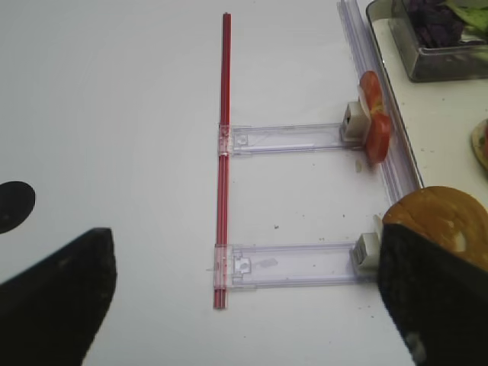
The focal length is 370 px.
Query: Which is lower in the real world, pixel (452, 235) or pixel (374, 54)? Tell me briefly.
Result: The one that's lower is pixel (374, 54).
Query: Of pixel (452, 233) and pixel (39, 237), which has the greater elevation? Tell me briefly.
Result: The one that's higher is pixel (452, 233).
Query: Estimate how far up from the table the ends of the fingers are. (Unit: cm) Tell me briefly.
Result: The fingertips are 21.0 centimetres off the table.
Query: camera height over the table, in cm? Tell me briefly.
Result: The camera is 32.6 centimetres above the table.
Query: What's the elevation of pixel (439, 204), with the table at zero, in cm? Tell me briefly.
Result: Pixel (439, 204) is 5.6 centimetres above the table.
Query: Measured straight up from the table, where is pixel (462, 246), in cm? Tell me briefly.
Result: Relative to the table, the height of pixel (462, 246) is 5.9 centimetres.
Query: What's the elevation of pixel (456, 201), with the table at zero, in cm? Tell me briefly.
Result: Relative to the table, the height of pixel (456, 201) is 6.2 centimetres.
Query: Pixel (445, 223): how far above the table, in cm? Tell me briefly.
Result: Relative to the table, the height of pixel (445, 223) is 5.6 centimetres.
